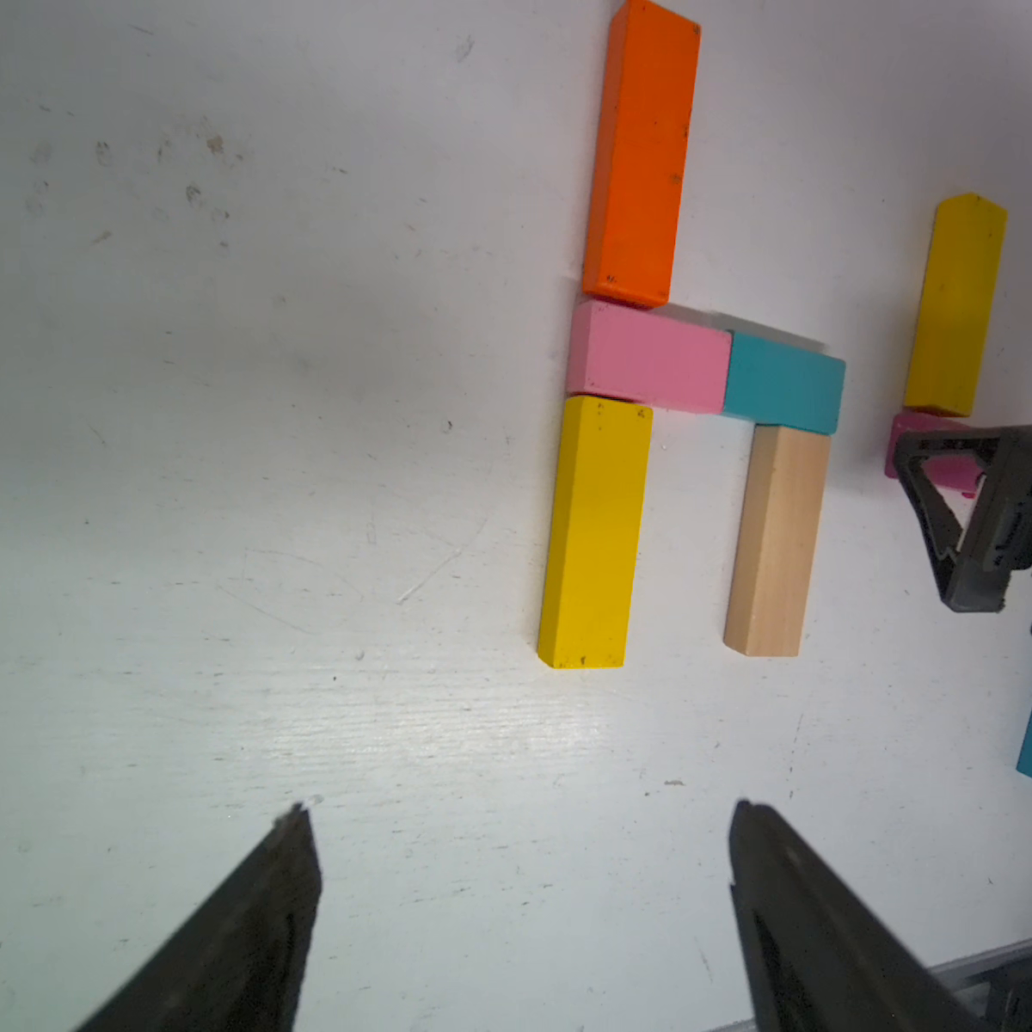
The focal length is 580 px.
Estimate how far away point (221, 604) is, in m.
0.173
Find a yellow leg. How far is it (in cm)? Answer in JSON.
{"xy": [592, 532], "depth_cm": 20.1}
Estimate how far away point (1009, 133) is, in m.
0.275
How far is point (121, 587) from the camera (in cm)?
16.3
